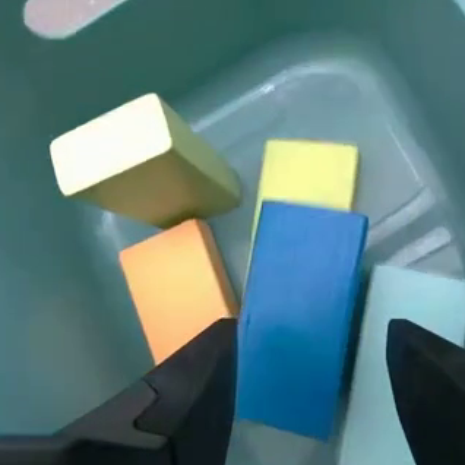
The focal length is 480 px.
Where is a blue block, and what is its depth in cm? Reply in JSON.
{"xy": [303, 280], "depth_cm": 12.8}
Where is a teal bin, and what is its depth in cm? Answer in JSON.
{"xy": [382, 72], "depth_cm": 15.3}
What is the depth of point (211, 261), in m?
0.149
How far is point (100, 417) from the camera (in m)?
0.064
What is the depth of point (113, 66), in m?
0.133
